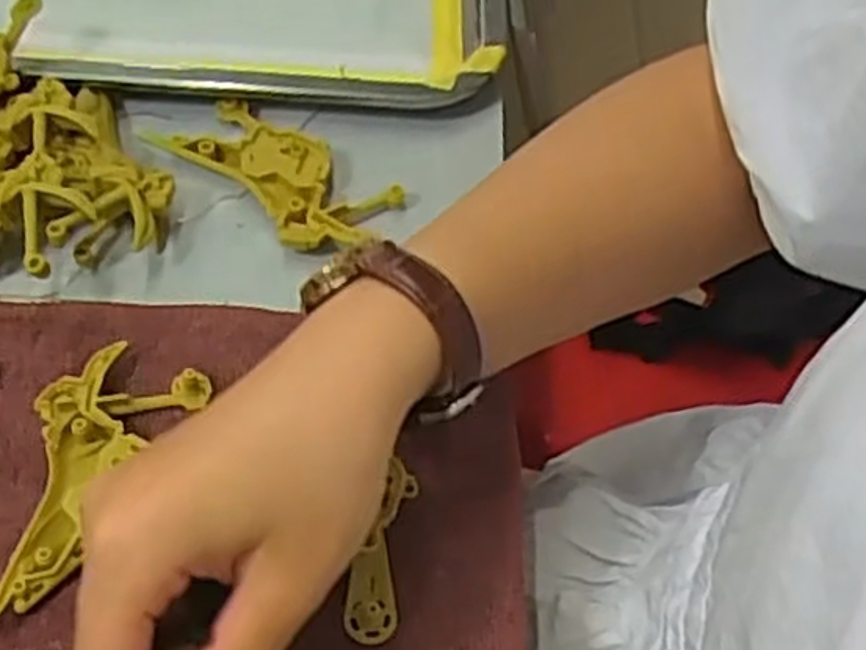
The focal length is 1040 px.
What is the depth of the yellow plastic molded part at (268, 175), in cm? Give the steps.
Opposite edges: (173, 134), (356, 244)
Actual span ≈ 8.6 cm
Span in pixels = sqrt((356 - 173)^2 + (244 - 134)^2) = 214 px
Distance from the camera = focal length * actual span / span in pixels = 1040 * 8.6 / 214 = 41.8 cm
